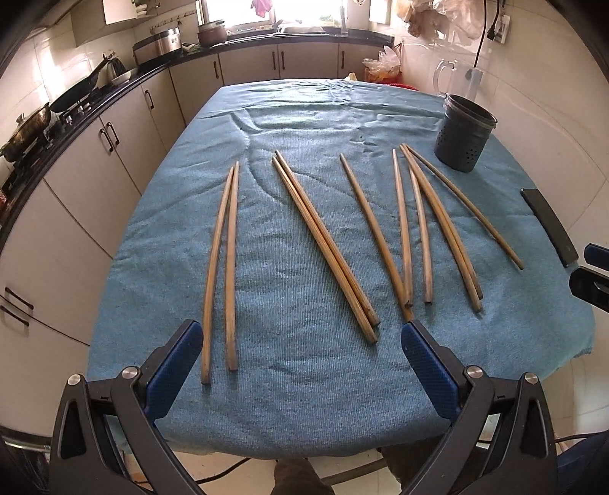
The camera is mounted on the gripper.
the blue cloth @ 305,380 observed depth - 14 centimeters.
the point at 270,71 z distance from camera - 111 centimeters.
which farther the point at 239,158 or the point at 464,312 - The point at 239,158.
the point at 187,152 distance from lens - 30 centimeters.
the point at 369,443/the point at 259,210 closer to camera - The point at 369,443.
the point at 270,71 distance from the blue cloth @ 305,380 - 157 centimeters.
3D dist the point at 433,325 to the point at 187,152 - 38 centimeters.
